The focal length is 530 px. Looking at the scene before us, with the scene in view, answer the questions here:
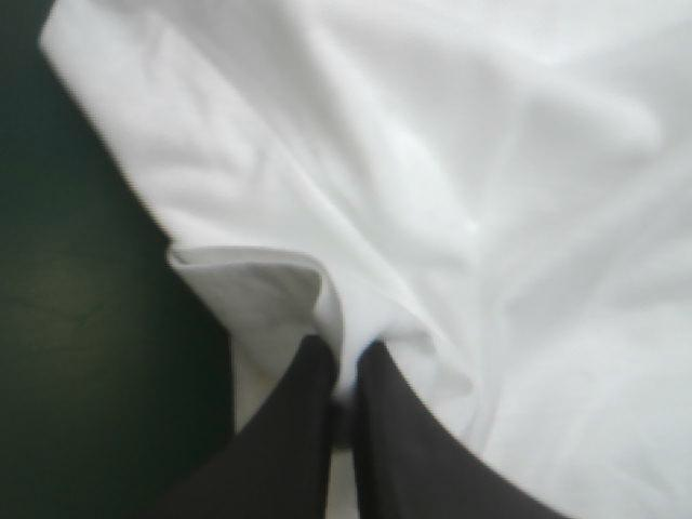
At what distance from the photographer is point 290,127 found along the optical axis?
154mm

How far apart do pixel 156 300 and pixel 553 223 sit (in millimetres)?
129

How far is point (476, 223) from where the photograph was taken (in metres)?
0.170

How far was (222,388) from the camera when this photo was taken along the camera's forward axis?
0.176 metres

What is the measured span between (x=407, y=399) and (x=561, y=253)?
10.4cm

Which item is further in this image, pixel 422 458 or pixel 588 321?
pixel 588 321

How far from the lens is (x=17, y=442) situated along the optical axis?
0.568 ft

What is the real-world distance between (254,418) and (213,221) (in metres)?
0.074

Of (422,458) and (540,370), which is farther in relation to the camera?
(540,370)

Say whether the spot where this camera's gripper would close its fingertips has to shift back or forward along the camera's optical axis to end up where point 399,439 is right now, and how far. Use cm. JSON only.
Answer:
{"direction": "back", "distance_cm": 4.4}

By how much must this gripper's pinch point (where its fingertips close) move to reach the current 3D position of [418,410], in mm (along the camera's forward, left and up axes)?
(-35, -11, 3)

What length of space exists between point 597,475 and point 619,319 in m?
0.049

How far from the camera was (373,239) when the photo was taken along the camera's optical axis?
15.6cm

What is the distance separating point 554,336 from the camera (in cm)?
17.1

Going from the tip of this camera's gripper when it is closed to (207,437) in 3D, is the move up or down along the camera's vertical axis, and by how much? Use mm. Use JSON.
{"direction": "down", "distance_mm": 36}

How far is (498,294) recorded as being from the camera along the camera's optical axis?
0.166 metres

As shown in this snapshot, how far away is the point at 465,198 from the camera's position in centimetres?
17.0

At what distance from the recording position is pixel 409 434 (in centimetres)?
7.8

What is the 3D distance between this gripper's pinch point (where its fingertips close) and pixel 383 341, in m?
0.011

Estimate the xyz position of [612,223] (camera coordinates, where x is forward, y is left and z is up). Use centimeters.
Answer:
(17.3, -8.7, 0.3)

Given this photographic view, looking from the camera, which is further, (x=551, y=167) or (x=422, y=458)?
(x=551, y=167)

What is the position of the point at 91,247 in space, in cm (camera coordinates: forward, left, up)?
(16.9, 7.9, -0.4)

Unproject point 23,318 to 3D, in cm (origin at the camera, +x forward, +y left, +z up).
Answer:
(17.0, 10.0, -2.7)

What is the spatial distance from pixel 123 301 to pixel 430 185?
0.104 meters
